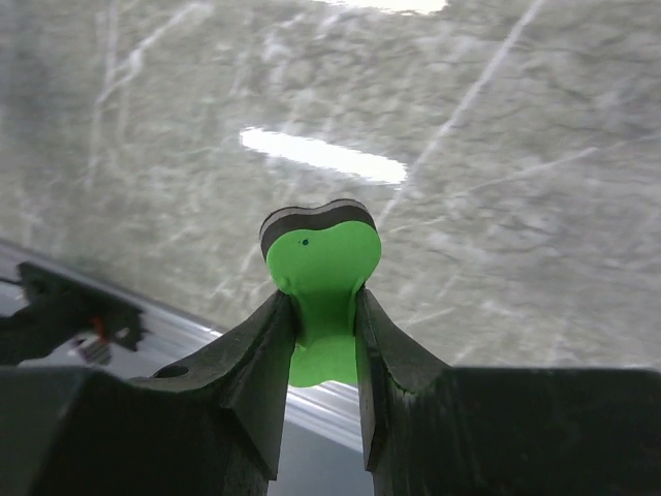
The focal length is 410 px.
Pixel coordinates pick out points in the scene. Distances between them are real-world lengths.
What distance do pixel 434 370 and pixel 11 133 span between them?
560 millimetres

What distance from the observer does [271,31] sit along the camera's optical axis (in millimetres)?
301

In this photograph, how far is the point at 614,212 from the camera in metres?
0.267

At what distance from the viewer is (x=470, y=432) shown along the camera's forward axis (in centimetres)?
3.1

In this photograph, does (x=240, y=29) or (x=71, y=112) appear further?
(x=71, y=112)

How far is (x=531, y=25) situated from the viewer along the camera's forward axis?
0.242 metres

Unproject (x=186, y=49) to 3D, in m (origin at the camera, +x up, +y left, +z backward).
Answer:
(0.162, 0.125, -0.331)

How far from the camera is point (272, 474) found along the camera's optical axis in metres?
0.100

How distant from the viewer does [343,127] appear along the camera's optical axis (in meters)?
0.311

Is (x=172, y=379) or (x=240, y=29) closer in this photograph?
(x=172, y=379)

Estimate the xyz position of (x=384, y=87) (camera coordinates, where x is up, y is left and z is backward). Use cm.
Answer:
(11.3, -3.3, -28.8)

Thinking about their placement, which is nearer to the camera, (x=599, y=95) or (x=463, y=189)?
(x=599, y=95)

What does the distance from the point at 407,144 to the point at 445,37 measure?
73 mm

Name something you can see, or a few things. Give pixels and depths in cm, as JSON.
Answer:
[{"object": "green bow-shaped foam eraser", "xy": [318, 253], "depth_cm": 12.6}]

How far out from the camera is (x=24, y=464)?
0.029 metres

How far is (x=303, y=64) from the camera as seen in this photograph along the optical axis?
0.302 meters

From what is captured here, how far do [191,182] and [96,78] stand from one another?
13.1 cm

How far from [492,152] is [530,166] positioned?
27 millimetres
